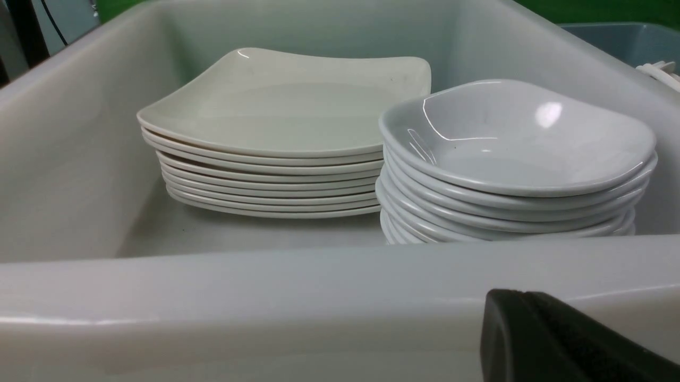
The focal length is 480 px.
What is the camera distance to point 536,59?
0.386 metres

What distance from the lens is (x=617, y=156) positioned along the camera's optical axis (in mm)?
239

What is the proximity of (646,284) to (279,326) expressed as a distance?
0.110m

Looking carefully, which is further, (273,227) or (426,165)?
(273,227)

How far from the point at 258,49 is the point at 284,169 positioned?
0.819ft

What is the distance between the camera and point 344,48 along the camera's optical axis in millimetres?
565

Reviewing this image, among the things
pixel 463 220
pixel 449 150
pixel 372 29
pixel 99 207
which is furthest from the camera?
pixel 372 29

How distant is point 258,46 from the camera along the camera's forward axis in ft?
1.844

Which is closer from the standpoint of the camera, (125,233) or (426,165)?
(426,165)

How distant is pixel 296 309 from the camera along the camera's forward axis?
13.9cm

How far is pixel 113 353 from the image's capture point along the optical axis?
0.139 meters

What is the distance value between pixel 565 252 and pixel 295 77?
1.356 ft

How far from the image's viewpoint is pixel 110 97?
404 millimetres

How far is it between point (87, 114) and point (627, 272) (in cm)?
37.0

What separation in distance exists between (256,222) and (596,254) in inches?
11.83

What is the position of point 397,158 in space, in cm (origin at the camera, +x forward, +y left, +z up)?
(24.5, -2.8, 2.0)

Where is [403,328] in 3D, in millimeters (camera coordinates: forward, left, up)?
(140, -18, -38)

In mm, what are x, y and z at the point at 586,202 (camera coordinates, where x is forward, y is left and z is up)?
(205, -104, -3)

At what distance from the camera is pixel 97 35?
1.342 feet

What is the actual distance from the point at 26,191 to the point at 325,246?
20.6 centimetres

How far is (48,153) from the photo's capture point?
0.319 metres

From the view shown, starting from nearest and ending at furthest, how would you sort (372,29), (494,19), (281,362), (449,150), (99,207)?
(281,362), (449,150), (99,207), (494,19), (372,29)

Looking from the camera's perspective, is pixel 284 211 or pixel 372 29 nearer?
pixel 284 211
